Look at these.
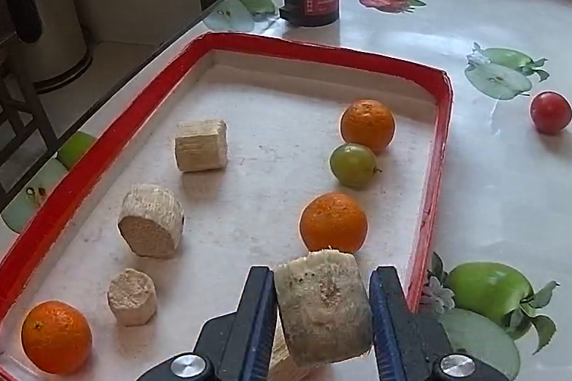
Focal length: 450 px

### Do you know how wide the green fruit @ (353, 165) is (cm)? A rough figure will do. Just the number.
3

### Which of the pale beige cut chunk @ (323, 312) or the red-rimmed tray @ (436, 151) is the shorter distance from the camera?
pale beige cut chunk

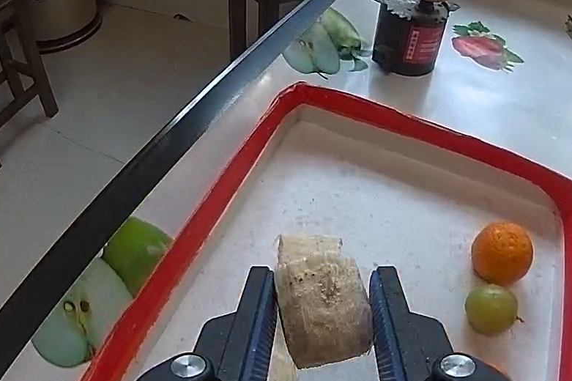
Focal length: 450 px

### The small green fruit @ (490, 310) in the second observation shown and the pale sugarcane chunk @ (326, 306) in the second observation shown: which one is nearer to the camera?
pale sugarcane chunk

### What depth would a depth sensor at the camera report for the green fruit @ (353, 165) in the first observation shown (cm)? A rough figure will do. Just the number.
27

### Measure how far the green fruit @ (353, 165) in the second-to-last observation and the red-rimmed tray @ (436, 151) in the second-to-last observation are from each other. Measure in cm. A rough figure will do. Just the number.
6

